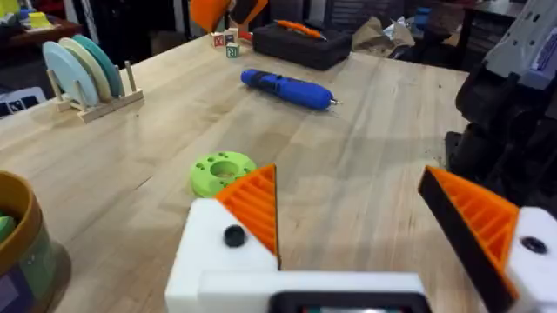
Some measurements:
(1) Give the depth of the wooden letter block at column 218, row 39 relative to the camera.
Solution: approx. 91.9 centimeters
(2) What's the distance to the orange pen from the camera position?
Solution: approx. 86.3 centimeters
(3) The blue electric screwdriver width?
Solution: approx. 4.4 centimeters
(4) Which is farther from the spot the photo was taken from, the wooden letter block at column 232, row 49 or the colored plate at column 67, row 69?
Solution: the wooden letter block
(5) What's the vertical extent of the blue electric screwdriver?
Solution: approx. 4.1 centimeters
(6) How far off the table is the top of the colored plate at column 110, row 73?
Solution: approx. 12.0 centimeters
